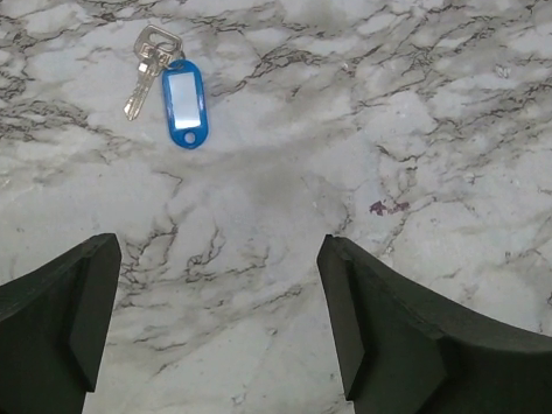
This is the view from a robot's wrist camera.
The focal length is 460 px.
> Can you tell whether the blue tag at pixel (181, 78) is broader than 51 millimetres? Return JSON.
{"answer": false}
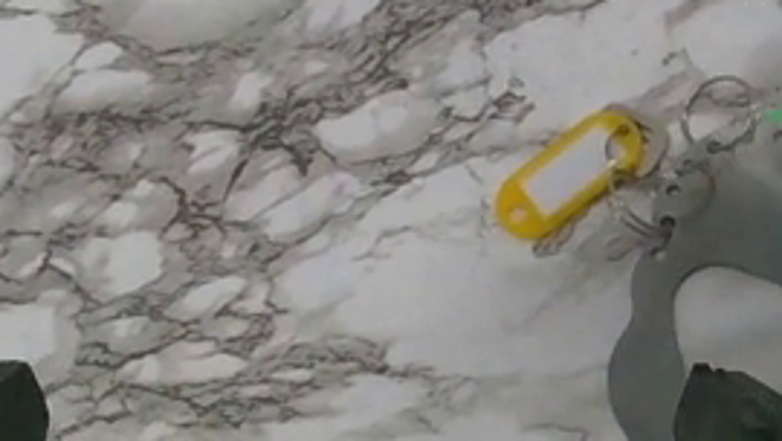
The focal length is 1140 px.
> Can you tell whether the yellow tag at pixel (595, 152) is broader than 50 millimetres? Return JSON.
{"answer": false}
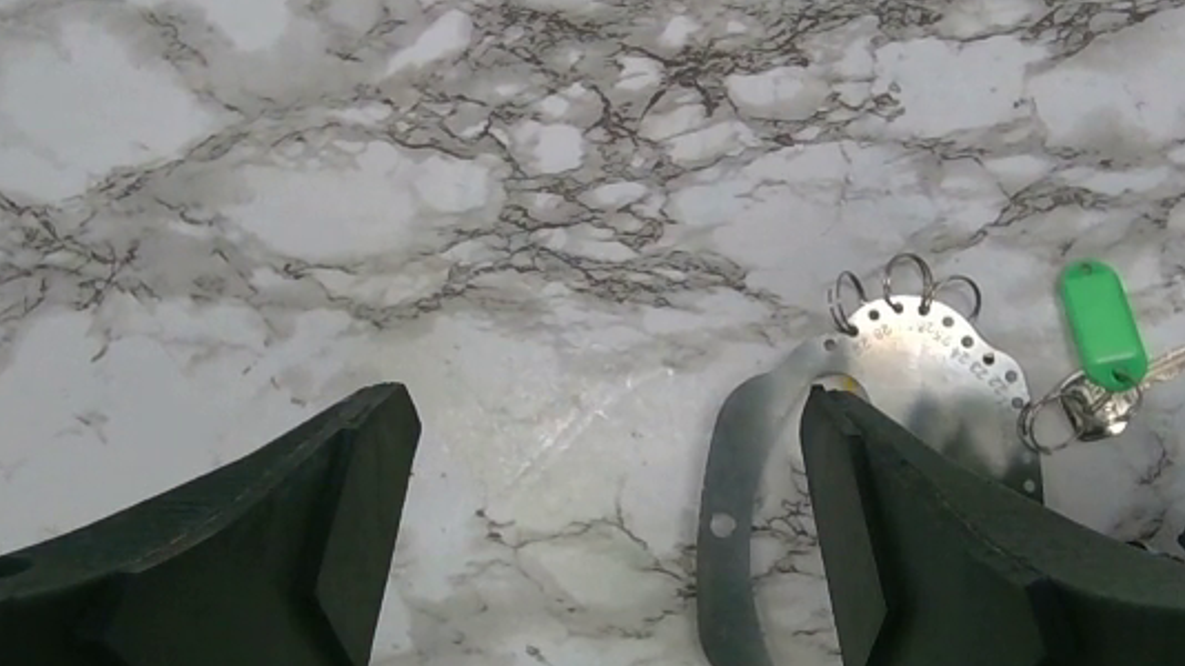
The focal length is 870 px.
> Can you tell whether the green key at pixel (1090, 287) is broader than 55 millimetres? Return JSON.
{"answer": false}
